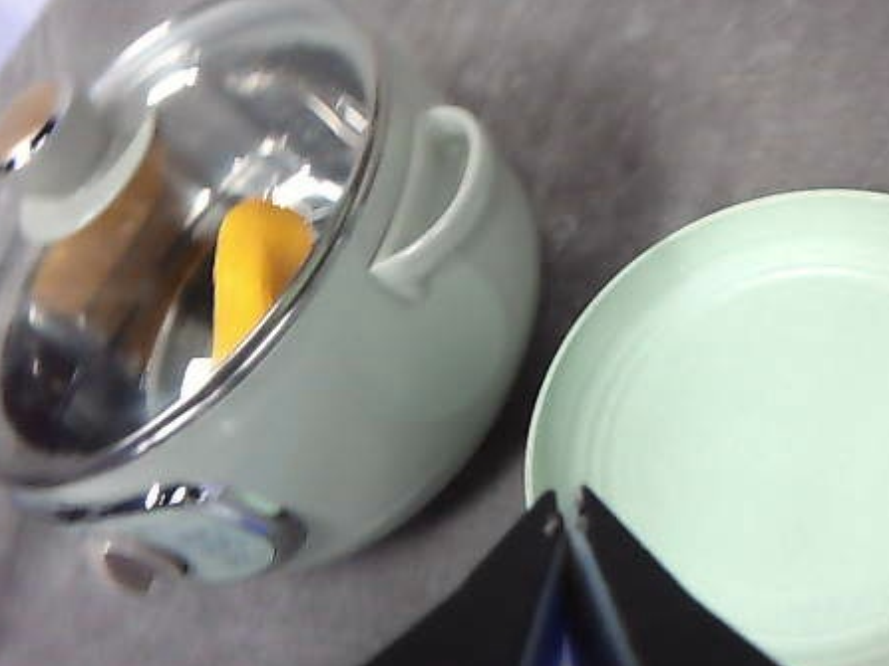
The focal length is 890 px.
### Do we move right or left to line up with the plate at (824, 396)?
right

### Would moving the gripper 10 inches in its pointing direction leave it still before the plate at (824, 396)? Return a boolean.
false

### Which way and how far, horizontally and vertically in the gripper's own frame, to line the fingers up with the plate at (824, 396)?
right: 3.8 inches and down: 2.7 inches

